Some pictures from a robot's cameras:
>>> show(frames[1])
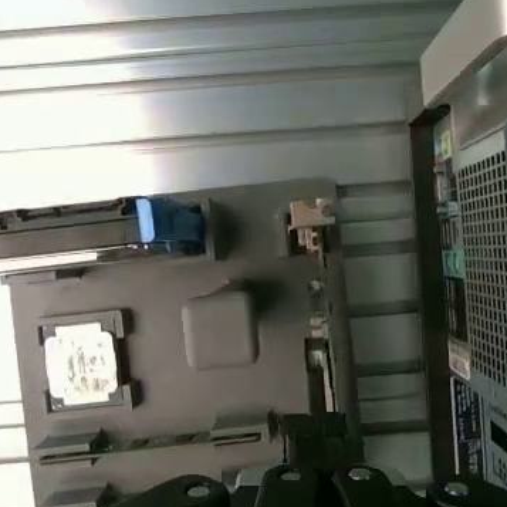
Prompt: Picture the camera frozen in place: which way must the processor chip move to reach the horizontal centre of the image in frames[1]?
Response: right

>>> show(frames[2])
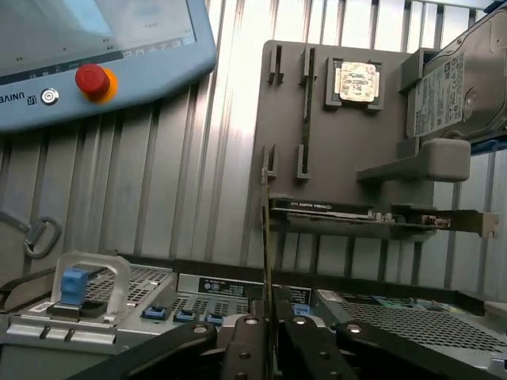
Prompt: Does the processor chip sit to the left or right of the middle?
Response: right

